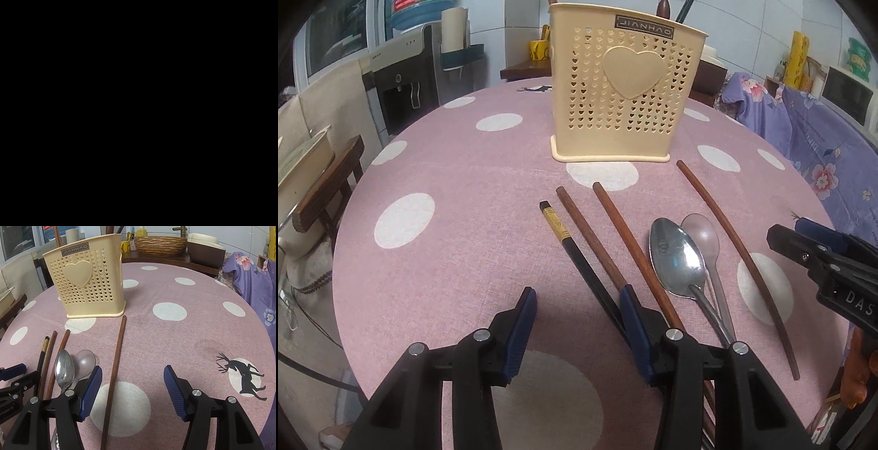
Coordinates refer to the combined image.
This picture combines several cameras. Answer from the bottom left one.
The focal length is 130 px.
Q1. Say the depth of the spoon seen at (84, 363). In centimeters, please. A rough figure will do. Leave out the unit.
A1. 16

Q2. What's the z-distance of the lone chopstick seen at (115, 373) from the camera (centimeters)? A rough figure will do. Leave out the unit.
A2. 16

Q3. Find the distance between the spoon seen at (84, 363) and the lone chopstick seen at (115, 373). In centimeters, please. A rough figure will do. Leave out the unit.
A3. 4

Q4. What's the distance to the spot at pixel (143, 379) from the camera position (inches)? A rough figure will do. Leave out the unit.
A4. 6

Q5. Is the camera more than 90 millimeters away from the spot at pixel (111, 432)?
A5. Yes

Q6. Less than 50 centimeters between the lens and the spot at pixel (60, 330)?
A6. Yes

